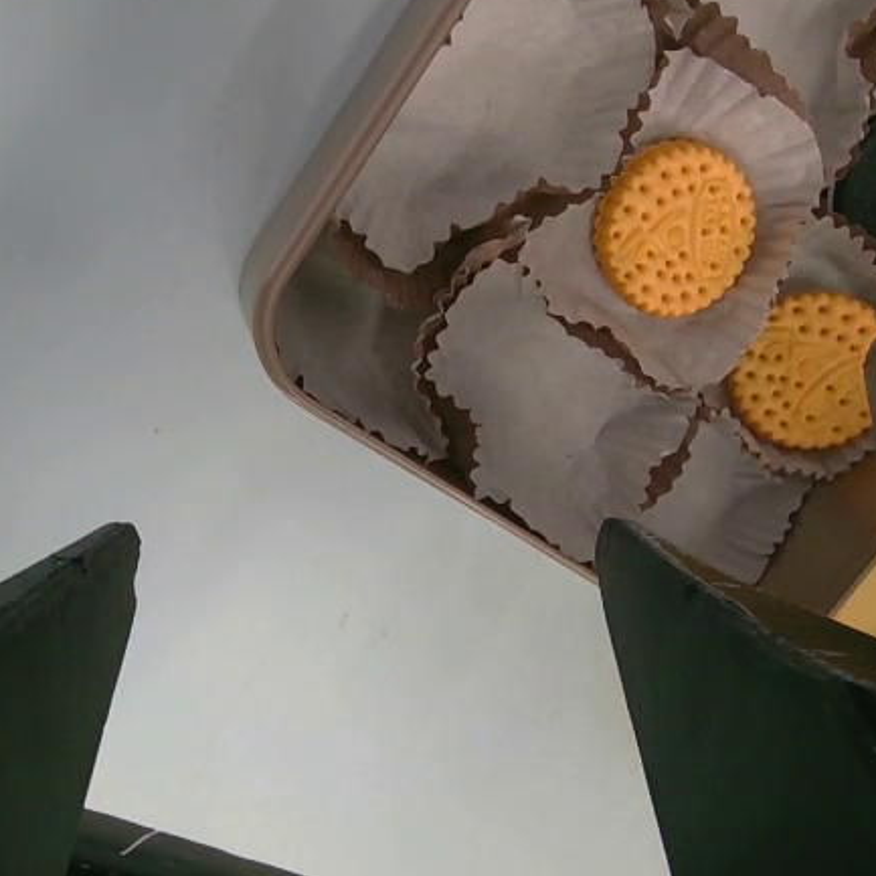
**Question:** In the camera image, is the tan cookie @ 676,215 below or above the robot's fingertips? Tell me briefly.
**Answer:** In the camera image, the tan cookie @ 676,215 is above the robot's fingertips.

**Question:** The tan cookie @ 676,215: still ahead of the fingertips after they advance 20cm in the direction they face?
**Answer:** no

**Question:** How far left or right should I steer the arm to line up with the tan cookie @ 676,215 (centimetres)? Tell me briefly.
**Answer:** Just about 8.7cm right.

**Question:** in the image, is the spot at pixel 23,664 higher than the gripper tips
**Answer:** No.

